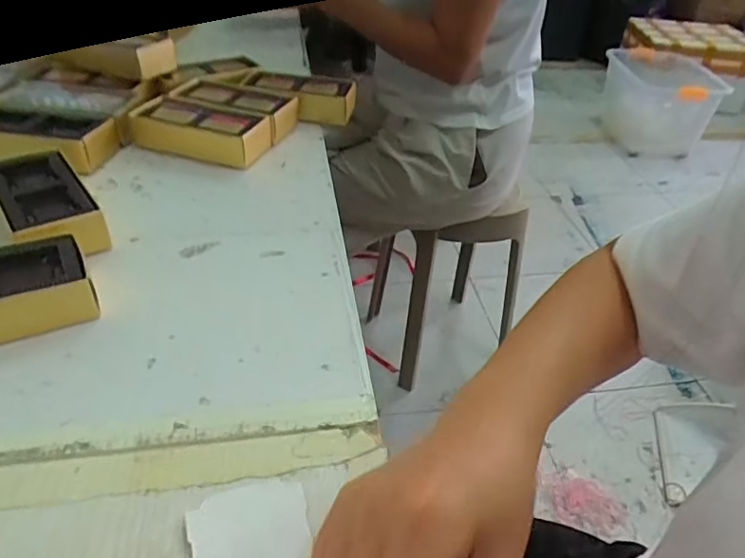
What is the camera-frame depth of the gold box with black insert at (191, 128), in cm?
52.9
